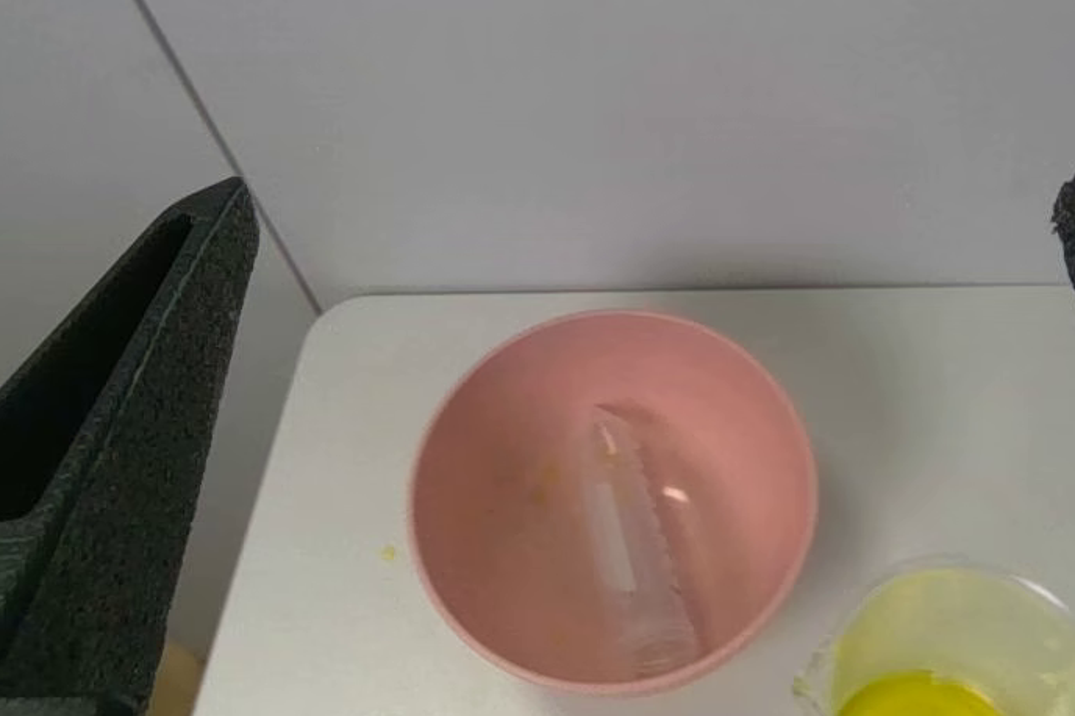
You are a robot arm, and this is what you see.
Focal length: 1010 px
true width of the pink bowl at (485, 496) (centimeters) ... 14.9
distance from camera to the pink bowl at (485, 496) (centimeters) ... 41.6
